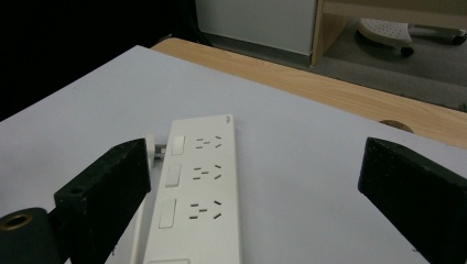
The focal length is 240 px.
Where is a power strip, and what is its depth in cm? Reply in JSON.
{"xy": [195, 226], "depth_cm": 22.3}
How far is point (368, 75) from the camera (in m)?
1.367
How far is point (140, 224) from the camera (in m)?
0.256
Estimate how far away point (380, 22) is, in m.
1.570
